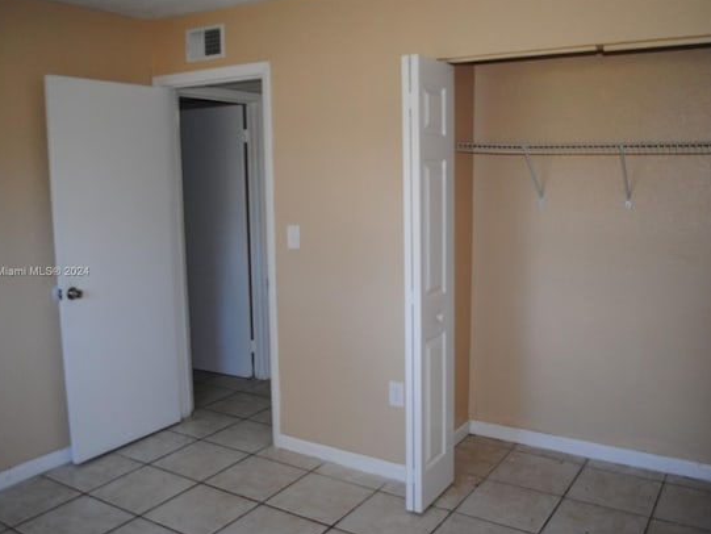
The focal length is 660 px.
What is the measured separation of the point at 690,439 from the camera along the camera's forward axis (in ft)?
10.8

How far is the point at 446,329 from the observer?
3080 mm

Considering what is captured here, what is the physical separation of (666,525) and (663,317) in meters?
0.97

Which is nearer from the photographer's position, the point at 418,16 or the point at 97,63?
the point at 418,16

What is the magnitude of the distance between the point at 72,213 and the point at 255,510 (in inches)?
68.7

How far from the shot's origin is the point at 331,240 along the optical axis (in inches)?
134

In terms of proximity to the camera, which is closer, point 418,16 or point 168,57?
point 418,16

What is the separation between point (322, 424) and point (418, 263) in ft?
4.14

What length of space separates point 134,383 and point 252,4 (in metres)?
2.18

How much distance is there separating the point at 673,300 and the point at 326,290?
171 cm

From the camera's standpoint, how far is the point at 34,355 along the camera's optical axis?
3.37 metres

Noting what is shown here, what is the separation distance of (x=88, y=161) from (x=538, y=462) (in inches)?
111

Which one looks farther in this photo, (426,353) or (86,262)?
(86,262)

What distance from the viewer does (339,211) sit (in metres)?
3.35

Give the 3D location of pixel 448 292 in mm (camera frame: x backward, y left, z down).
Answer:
(-3075, -432, 119)

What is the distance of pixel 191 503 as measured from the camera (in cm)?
310

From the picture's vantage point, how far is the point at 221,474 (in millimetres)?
3405

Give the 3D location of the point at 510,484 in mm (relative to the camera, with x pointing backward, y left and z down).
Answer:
(-3245, -759, 1066)

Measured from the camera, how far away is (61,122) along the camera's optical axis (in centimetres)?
329

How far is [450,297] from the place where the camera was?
3095 millimetres

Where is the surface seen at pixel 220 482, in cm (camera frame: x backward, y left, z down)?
(-332, 68, 109)
